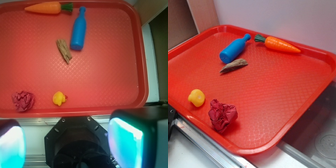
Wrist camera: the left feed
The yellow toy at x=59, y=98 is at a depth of twenty-five centimetres.
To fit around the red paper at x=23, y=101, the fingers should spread four centimetres.
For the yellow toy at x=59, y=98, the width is three centimetres.
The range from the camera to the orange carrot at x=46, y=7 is twenty-six centimetres.
